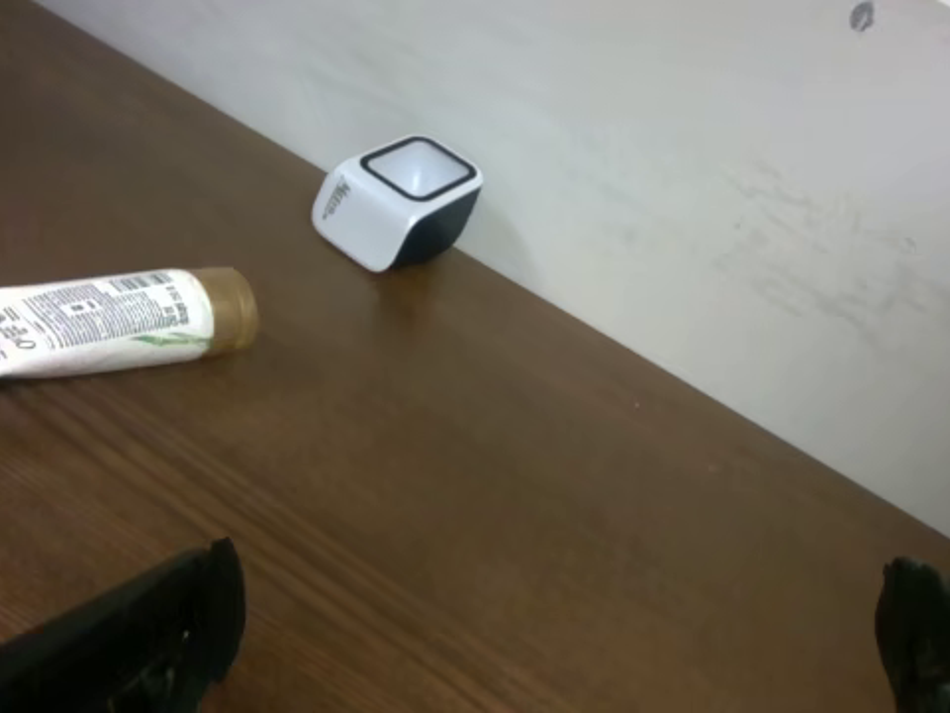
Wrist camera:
> In 3D, how far are the fingertips from the tube seen at (135, 319), in m?
It's 0.284 metres.
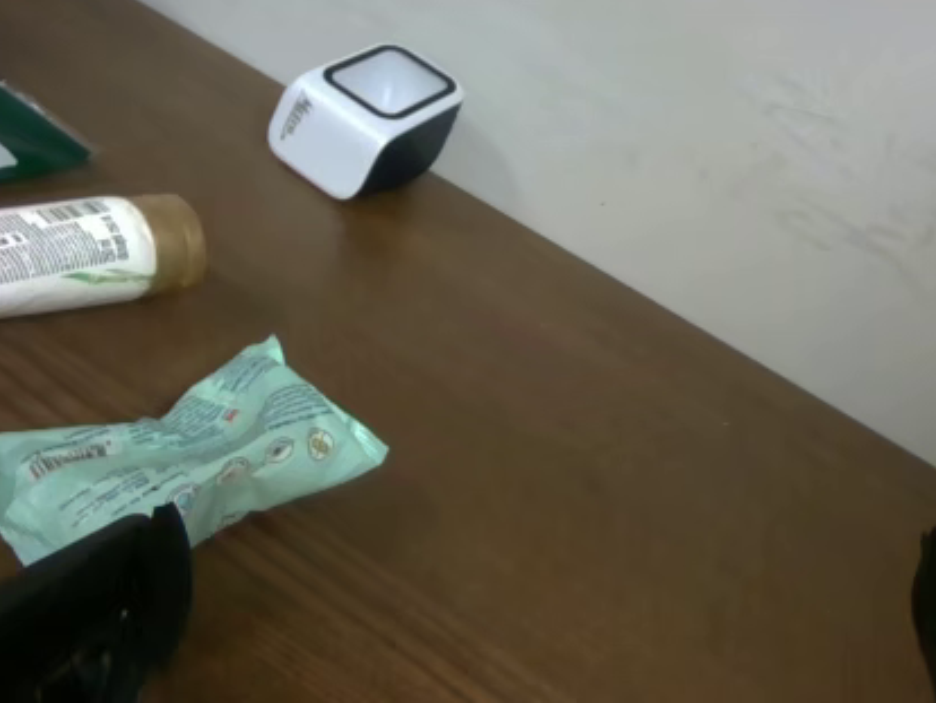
> In 3D, how far are the fingertips from the tube seen at (84, 252), in m?
It's 0.285 metres.
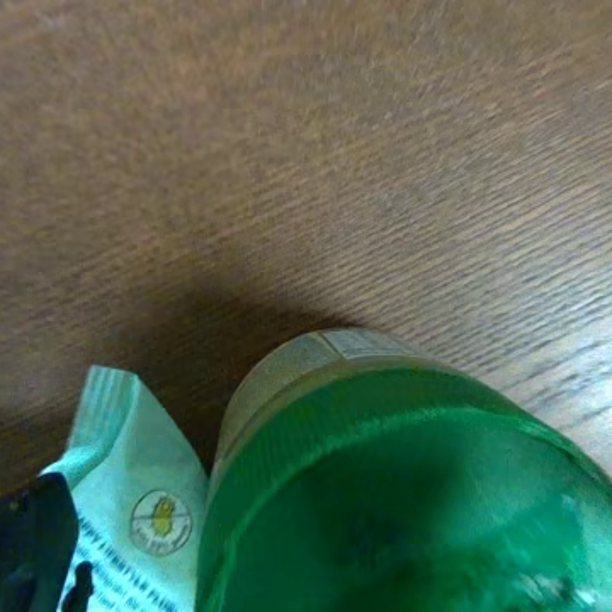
> In 3D, how far are the fingertips from the green-lidded container seen at (407, 500), in m?
It's 0.021 metres.
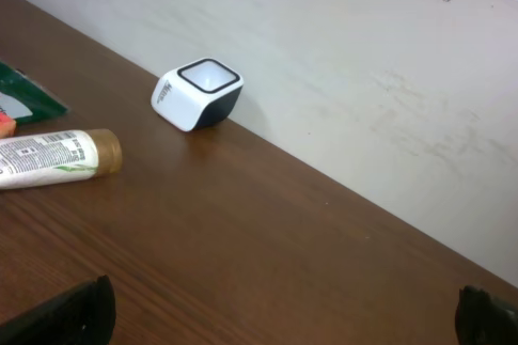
> In 3D, how far are the fingertips from the tube seen at (64, 156), in m?
It's 0.285 metres.
